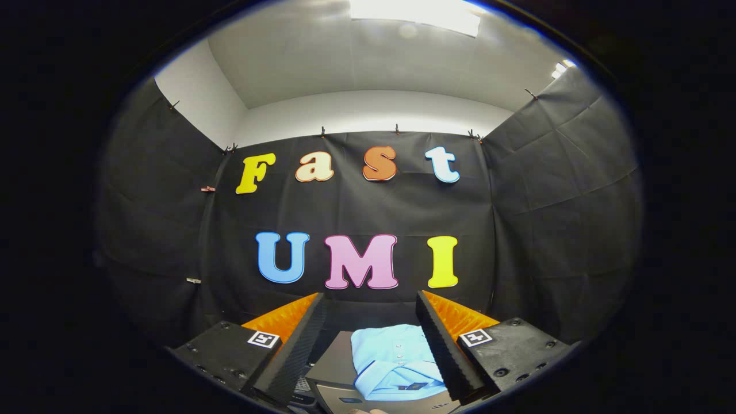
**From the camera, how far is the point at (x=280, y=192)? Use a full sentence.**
From the viewpoint of this photo, the point at (x=280, y=192) is 0.969 m away.

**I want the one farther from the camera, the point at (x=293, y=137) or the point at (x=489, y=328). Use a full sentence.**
Checking the point at (x=293, y=137) against the point at (x=489, y=328), the farther from the camera turns out to be the point at (x=293, y=137).

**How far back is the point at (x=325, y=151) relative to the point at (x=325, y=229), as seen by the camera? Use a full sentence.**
Along the optical axis, the point at (x=325, y=151) lies beyond the point at (x=325, y=229) by 0.179 m.

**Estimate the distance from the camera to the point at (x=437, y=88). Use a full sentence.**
The range from the camera to the point at (x=437, y=88) is 1.766 m.

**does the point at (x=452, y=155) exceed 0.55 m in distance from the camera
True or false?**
true

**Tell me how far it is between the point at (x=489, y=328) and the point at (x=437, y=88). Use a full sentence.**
Measured point to point, the point at (x=489, y=328) and the point at (x=437, y=88) are 2.673 m apart.

